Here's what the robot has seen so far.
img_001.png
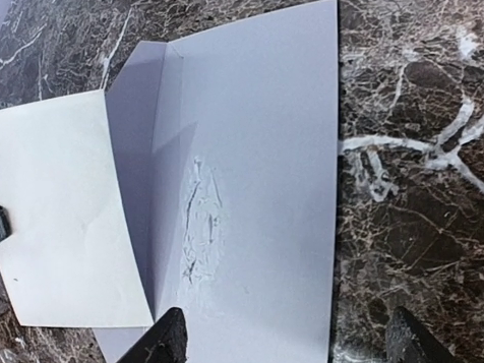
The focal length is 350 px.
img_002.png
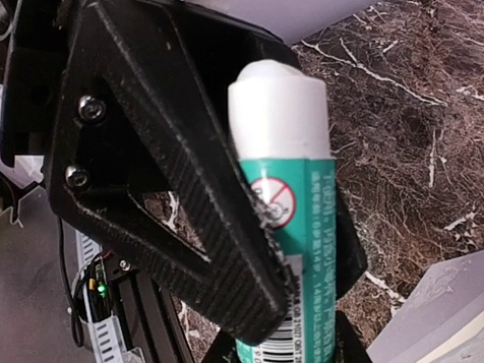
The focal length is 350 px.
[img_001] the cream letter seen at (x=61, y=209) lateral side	left
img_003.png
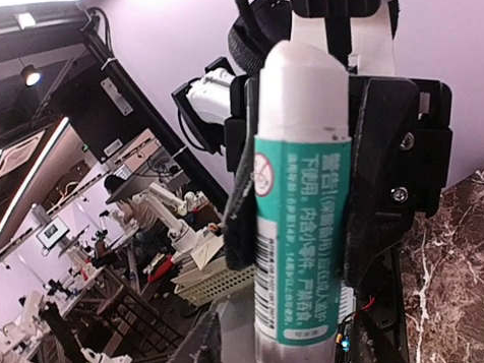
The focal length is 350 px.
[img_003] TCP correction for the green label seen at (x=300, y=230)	0.3 centimetres to the right, 3.8 centimetres up
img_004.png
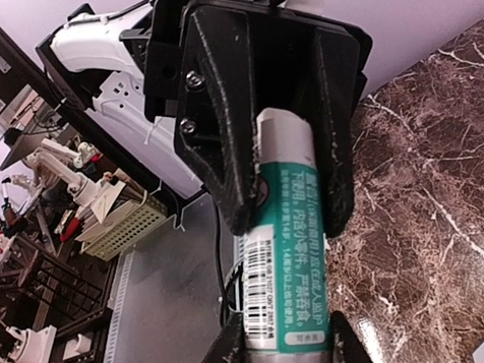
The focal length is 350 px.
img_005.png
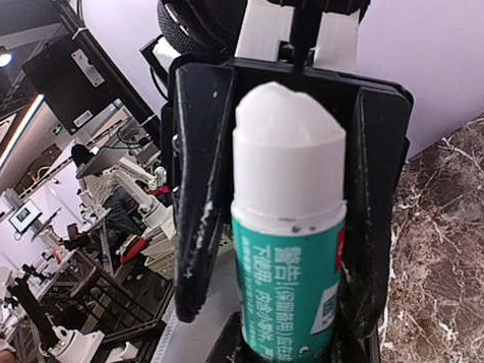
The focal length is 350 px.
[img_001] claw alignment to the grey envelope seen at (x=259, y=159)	1.2 centimetres to the left, 1.5 centimetres up
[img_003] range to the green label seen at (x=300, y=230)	7.7 centimetres
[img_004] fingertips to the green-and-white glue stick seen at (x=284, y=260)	2.6 centimetres
